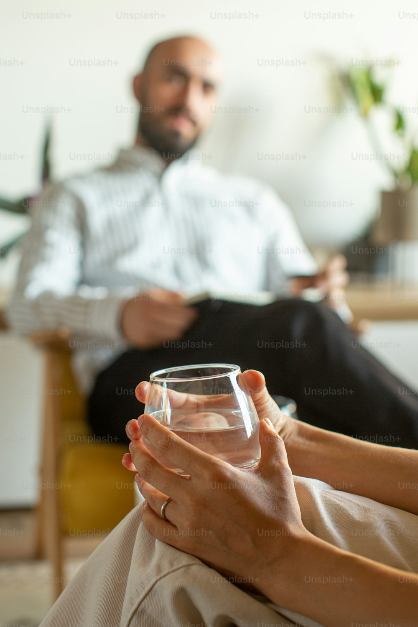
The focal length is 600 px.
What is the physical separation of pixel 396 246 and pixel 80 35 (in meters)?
1.67

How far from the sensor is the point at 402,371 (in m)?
2.80

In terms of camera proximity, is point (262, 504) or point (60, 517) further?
point (60, 517)

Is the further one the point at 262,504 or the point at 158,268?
the point at 158,268

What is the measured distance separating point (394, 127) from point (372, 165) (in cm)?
24

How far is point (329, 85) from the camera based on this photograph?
270cm

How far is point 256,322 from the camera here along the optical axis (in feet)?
4.54

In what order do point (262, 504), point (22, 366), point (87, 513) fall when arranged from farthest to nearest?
1. point (22, 366)
2. point (87, 513)
3. point (262, 504)

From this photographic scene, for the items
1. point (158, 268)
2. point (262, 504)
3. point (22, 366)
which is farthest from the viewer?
point (22, 366)

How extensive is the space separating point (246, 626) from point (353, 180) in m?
2.49

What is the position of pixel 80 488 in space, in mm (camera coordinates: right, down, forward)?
(-317, 430, 1473)

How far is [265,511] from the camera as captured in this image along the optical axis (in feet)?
1.88

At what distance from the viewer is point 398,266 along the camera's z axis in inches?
111

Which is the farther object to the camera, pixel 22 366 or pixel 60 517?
pixel 22 366

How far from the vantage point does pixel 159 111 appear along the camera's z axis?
2.18 metres

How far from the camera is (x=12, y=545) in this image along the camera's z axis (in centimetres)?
211

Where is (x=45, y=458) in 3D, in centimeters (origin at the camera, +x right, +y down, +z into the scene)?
(-46, 41, 168)

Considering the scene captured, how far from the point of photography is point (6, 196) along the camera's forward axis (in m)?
2.45

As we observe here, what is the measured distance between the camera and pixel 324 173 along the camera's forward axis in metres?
2.74

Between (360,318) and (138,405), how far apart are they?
1.08m

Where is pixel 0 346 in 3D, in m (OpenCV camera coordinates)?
(-0.84, 0.13, 2.40)

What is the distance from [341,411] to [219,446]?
0.67m

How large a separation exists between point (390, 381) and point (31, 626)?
3.72 ft
